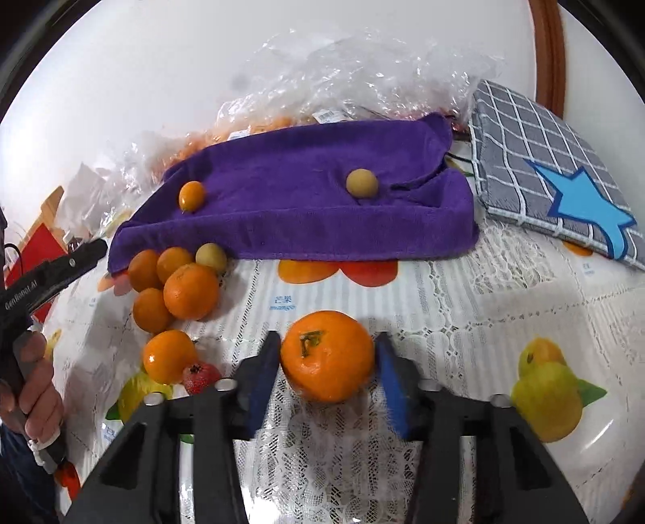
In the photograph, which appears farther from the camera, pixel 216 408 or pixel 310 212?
pixel 310 212

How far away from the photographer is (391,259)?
0.535 feet

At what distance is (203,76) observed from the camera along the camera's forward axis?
345mm

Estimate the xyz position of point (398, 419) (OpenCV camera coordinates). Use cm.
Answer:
(2.3, 4.7, 6.9)

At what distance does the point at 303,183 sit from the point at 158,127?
1.638 feet

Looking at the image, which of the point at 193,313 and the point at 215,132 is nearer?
the point at 193,313

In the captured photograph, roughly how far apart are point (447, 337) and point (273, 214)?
129 mm

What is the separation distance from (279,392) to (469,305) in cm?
11.8

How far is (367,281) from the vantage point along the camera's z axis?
0.156 metres

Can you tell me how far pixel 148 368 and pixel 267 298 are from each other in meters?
0.091

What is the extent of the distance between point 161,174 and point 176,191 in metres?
0.134

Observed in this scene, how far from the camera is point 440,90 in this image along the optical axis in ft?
0.790

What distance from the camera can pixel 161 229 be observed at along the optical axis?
18.5cm

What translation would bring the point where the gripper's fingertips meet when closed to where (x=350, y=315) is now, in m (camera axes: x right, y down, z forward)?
(0.013, -0.013, 0.013)

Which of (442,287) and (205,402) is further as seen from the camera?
(442,287)

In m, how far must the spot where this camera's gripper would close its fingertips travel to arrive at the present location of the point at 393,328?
0.036

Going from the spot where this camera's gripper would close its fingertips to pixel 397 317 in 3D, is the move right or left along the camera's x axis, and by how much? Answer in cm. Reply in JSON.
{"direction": "right", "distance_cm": 3.9}

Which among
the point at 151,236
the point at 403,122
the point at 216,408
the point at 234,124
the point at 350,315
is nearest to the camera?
the point at 216,408

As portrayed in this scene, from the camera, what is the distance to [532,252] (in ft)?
0.463

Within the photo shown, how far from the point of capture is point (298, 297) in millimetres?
157

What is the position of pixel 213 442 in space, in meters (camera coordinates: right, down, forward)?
(-0.030, 0.044, 0.049)

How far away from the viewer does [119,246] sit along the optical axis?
204 millimetres

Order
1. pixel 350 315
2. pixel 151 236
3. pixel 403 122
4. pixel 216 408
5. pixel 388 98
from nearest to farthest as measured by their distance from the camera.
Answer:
pixel 216 408 < pixel 350 315 < pixel 151 236 < pixel 403 122 < pixel 388 98

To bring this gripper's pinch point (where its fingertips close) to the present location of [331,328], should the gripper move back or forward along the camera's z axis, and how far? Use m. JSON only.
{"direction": "back", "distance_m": 0.031}

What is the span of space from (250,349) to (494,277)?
16.1 cm

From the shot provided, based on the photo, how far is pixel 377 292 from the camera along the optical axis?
149mm

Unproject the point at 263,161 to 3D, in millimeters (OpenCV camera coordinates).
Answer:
(-86, -153, 305)
